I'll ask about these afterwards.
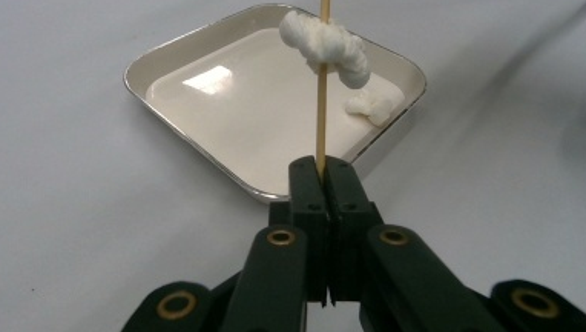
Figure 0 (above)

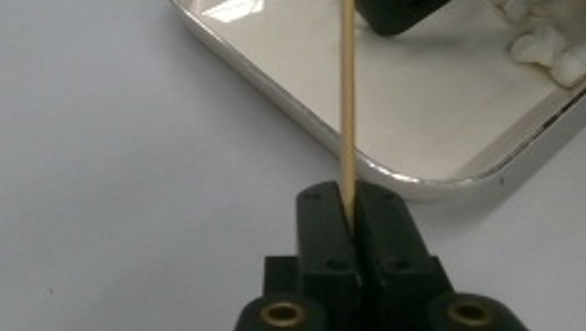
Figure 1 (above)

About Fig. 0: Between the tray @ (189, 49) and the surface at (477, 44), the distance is 238 millimeters.
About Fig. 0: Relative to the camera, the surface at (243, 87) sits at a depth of 223 millimeters.
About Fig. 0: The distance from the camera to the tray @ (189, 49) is 231 millimeters.
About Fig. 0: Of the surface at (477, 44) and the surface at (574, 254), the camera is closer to the surface at (574, 254).
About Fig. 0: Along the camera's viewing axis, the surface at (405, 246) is 68 millimeters out.
